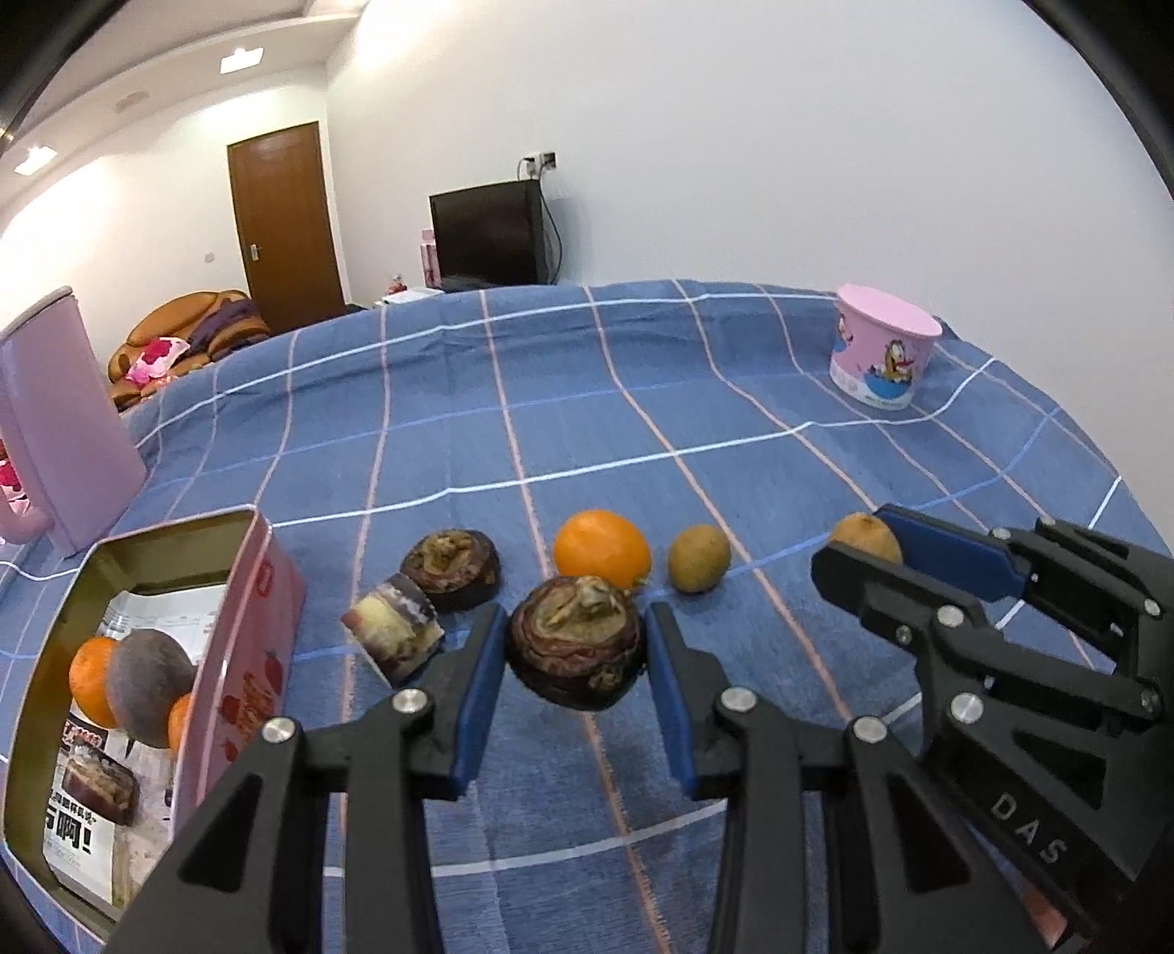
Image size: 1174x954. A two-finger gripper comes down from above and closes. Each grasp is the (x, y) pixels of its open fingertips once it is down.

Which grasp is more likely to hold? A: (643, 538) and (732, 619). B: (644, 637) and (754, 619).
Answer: A

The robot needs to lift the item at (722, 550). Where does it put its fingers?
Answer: [[643, 556], [751, 580]]

